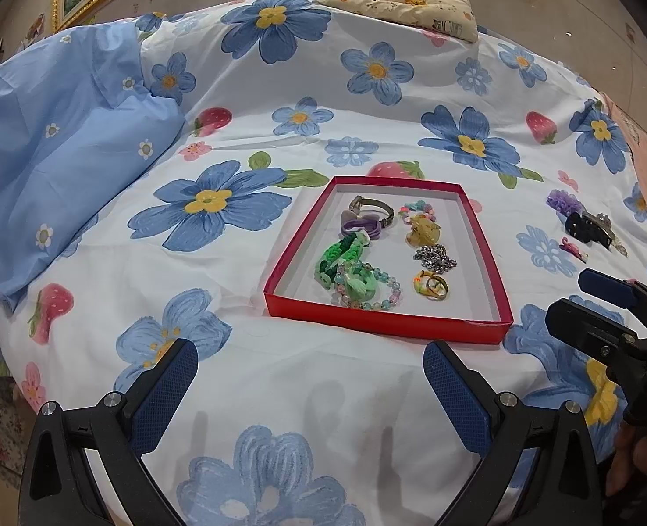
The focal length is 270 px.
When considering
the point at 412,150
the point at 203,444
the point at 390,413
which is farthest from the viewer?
the point at 412,150

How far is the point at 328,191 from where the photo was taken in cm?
39.5

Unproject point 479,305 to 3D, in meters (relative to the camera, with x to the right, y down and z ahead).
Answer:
(0.148, 0.040, 0.223)

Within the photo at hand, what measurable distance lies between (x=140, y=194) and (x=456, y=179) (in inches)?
23.66

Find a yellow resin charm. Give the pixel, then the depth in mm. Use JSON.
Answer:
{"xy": [424, 233], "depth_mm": 297}

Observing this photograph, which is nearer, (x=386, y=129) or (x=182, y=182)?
(x=182, y=182)

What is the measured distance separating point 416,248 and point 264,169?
1.081 feet

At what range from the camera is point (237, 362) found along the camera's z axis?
6.19 inches

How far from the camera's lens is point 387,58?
50.1 cm

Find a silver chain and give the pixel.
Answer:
(434, 256)

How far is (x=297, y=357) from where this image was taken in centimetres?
16.2

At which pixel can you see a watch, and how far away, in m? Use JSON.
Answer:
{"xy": [374, 206], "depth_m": 0.381}

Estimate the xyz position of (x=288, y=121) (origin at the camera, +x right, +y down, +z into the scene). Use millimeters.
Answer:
(-80, -333, 572)

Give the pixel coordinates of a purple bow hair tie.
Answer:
(358, 226)

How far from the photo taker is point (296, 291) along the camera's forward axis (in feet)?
0.839

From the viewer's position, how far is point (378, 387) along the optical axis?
146 mm

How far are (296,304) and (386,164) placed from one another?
37.6cm

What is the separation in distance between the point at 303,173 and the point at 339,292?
315mm

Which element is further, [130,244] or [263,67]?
[263,67]

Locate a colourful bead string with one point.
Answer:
(415,208)

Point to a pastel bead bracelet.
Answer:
[367, 287]

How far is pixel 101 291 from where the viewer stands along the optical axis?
24.9 centimetres

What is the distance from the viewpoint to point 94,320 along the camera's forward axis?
0.703 feet
